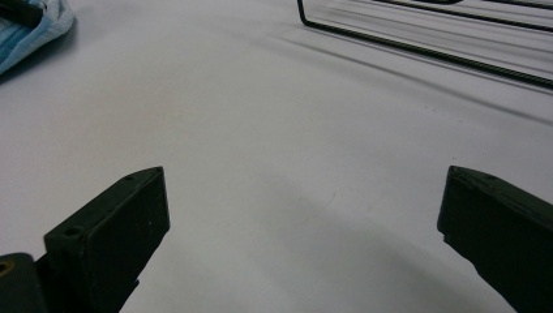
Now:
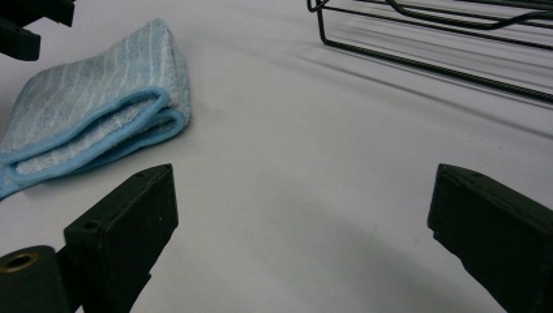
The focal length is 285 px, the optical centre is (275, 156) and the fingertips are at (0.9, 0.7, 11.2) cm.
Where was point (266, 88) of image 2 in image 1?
[245, 67]
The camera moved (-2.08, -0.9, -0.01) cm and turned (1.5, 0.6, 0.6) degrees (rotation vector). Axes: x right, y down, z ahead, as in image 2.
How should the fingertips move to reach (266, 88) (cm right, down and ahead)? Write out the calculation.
Same point in image 1: (245, 67)
Lens distortion: small
Corrected for the turn = (245, 67) rotated by (-1.5, -0.6, -0.6) degrees = (241, 75)
Disparity in x = 241 - 266 = -25 px
Pixels from centre = 241 - 275 = -34 px
Depth = (focal length · move right - pixels from centre · move ahead) / disparity = (285 · (-2.08) - (-34) · (-0.01)) / (-25) = (-592.8 - 0.34) / (-25) = -593.14 / (-25) = 23.7 cm
Right of the camera = (x - centre x) · depth / focal length = (266 - 275) · 23.7 / 285 = -0.7 cm
Down from the camera = (y - centre y) · depth / focal length = (88 - 156) · 23.7 / 285 = -5.7 cm
Offset = (right, down, depth) - fingertips = (-0.7, -5.7, 23.7) - (0.9, 0.7, 11.2) = (-1.6, -6.4, 12.5) cm
Between the fingers? no
